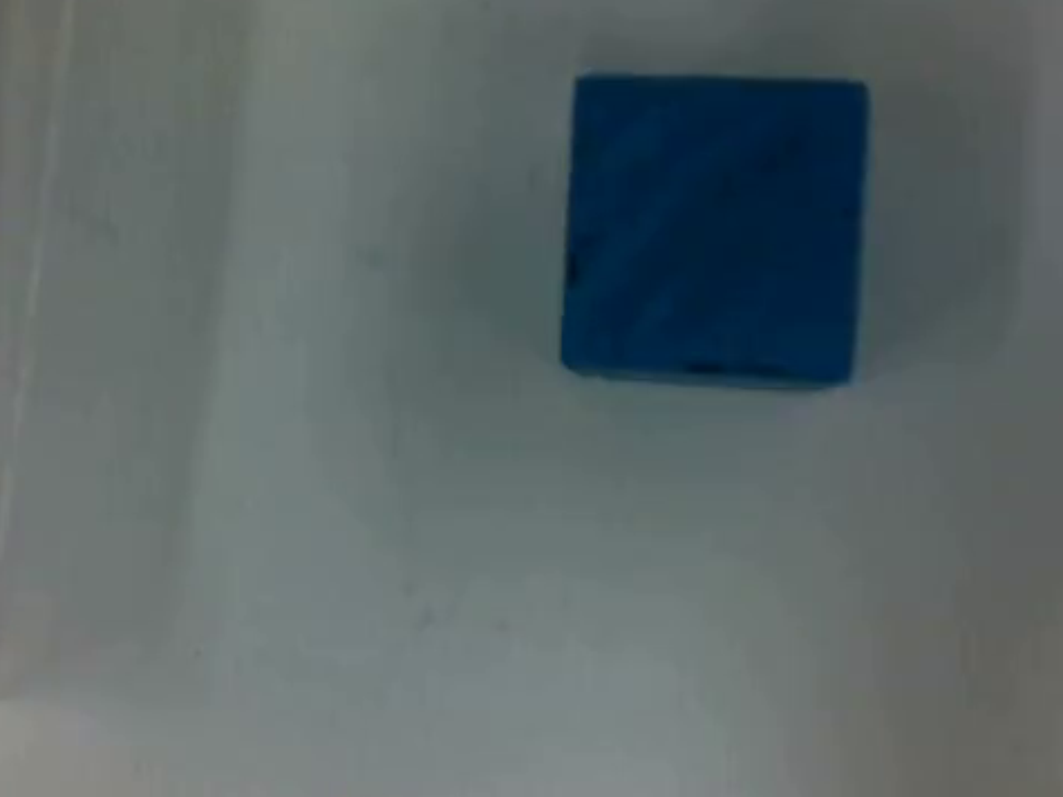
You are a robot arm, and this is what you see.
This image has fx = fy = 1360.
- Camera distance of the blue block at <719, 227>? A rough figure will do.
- 9 in
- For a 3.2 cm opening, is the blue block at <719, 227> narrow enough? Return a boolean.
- false
